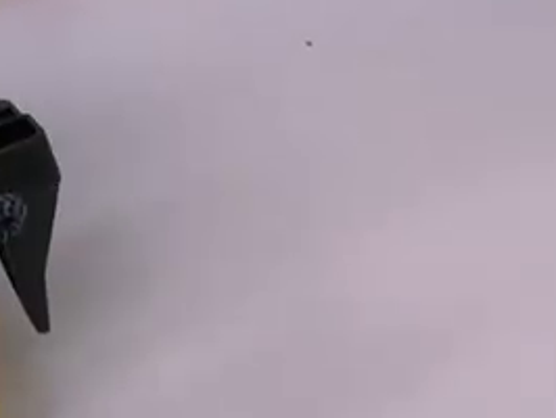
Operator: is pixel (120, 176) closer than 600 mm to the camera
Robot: yes
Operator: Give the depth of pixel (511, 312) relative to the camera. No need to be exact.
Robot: 320 mm
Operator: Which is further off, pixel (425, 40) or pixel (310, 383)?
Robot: pixel (425, 40)
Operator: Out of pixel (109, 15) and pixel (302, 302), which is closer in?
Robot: pixel (302, 302)
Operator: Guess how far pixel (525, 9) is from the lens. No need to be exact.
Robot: 457 mm
